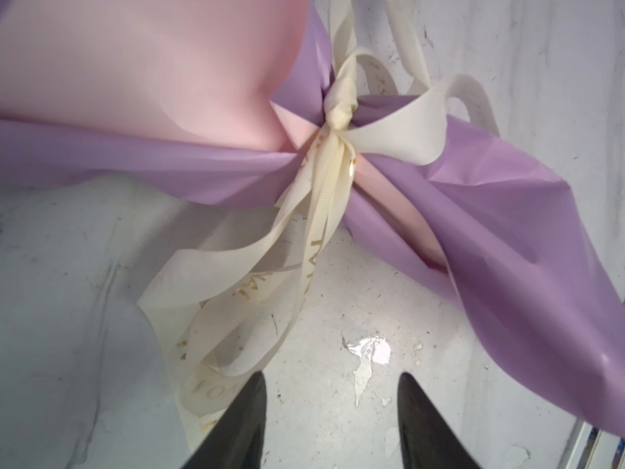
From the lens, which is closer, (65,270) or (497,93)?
(65,270)

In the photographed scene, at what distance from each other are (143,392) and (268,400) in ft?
0.221

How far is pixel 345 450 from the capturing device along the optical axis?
0.169m

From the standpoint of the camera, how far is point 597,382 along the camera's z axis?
0.078 meters

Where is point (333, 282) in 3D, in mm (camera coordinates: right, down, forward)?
(15, 29, 180)

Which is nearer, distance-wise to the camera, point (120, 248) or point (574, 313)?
point (574, 313)

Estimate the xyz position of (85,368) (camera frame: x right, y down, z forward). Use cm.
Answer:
(-11.8, 6.6, 15.4)

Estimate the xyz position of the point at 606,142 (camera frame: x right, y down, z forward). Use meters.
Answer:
(0.280, -0.082, 0.237)

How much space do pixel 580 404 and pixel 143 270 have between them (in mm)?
203

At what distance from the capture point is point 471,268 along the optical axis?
0.098 m

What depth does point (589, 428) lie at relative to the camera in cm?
20.3

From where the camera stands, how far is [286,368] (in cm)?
16.9

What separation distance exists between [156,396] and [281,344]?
7.0cm

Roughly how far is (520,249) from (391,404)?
0.431 ft

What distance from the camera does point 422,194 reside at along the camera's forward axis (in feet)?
0.336

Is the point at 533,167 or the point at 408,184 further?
the point at 533,167

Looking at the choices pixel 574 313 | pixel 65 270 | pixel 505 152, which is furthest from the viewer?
pixel 65 270

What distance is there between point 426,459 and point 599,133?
0.330 m

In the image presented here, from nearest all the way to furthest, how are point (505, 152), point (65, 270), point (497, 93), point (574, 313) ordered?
1. point (574, 313)
2. point (505, 152)
3. point (65, 270)
4. point (497, 93)

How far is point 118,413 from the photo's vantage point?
15.4cm

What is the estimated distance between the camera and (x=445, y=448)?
0.061 meters

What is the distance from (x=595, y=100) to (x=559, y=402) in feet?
0.973

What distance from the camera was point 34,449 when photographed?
147 mm
